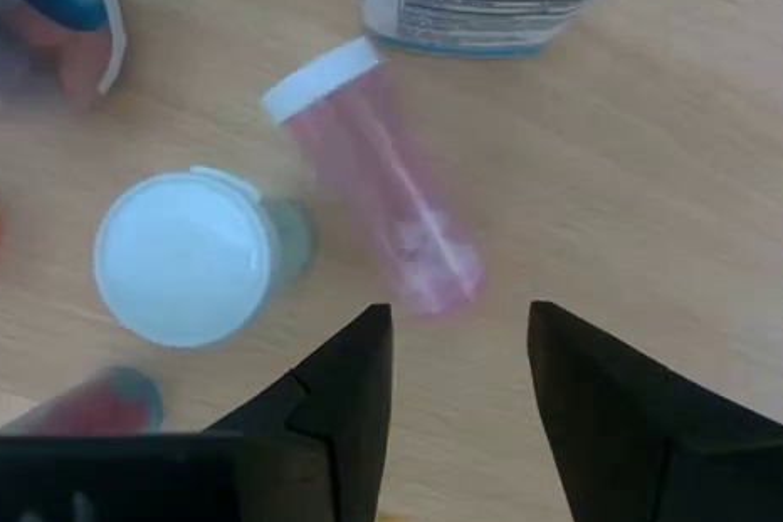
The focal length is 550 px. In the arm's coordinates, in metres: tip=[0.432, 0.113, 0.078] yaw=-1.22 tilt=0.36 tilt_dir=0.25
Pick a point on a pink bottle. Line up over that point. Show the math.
Pink bottle: at (414, 234)
Going straight down, the gripper lands at: (444, 308)
Offset right in the image ~ -0.008 m
Offset up in the image ~ 0.020 m
Image right, in the arm's axes = (cos(yaw), sin(yaw)) = (cos(-1.22), sin(-1.22)) = (0.344, -0.939)
Image up, in the arm's axes = (-sin(yaw), cos(yaw)) = (0.939, 0.344)
Move = offset right * image right + offset up * image up = -0.008 * (0.344, -0.939) + 0.020 * (0.939, 0.344) = (0.016, 0.014) m
New position = tip + move = (0.432, 0.113) + (0.016, 0.014) = (0.448, 0.127) m
Length of the move = sqrt(0.016**2 + 0.014**2) = 0.021 m
Lined up before moving (within 0.02 m)? 0.021 >= 0.02, so no
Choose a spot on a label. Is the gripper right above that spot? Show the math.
Label: at (447, 7)
Going straight down, the gripper lands at: (444, 308)
Offset right in the image ~ -0.004 m
Offset up in the image ~ 0.063 m
Image right, in the arm's axes = (cos(yaw), sin(yaw)) = (cos(-1.22), sin(-1.22)) = (0.344, -0.939)
Image up, in the arm's axes = (-sin(yaw), cos(yaw)) = (0.939, 0.344)
Move = offset right * image right + offset up * image up = -0.004 * (0.344, -0.939) + 0.063 * (0.939, 0.344) = (0.058, 0.025) m
New position = tip + move = (0.432, 0.113) + (0.058, 0.025) = (0.490, 0.138) m
Length of the move = sqrt(0.058**2 + 0.025**2) = 0.063 m
Lined up (within 0.02 m)? 0.063 >= 0.02, so no
